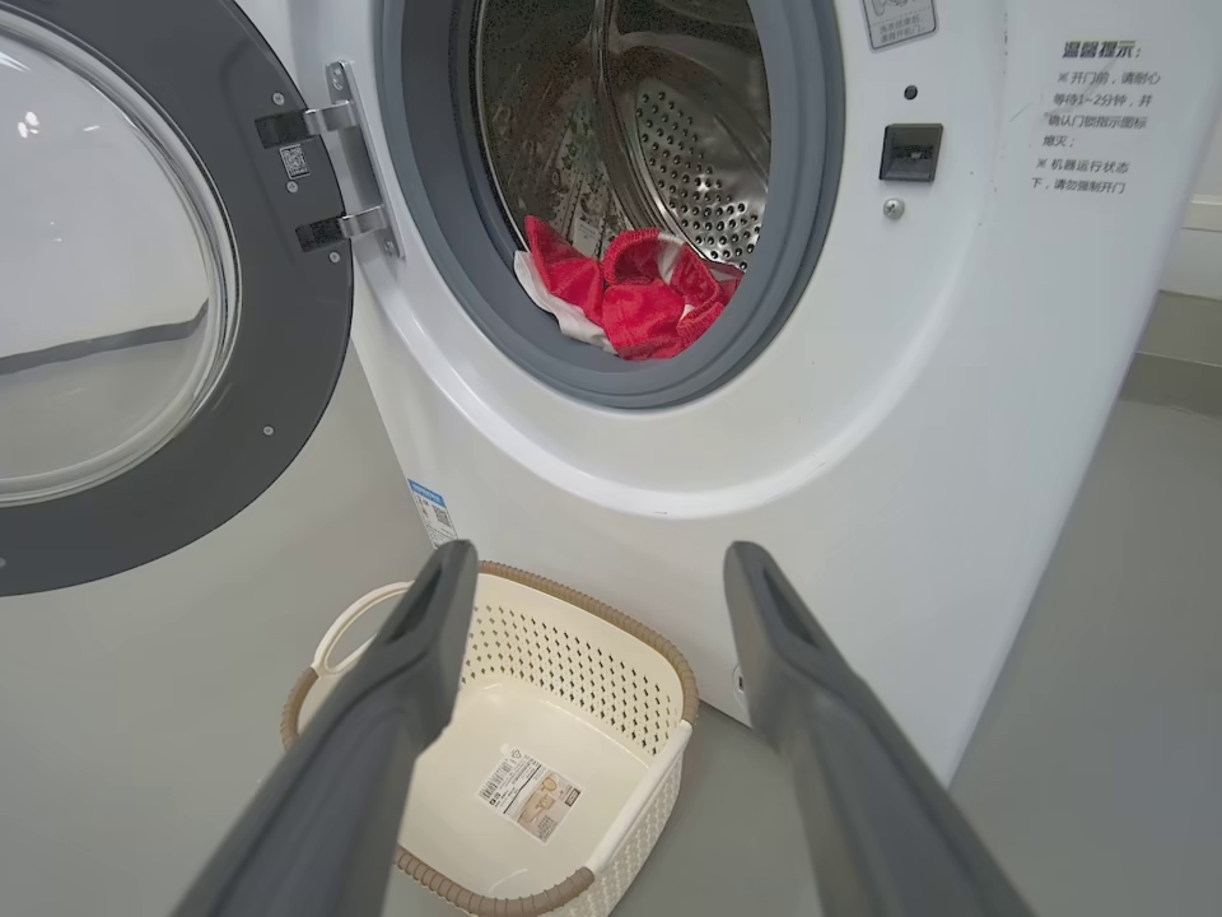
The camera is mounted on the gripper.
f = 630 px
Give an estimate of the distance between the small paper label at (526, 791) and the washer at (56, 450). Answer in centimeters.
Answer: approx. 43.3cm
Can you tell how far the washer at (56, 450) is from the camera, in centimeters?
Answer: approx. 43.0cm
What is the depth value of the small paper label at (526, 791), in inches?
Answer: approx. 19.8in
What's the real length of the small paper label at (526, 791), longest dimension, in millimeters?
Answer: approx. 71mm
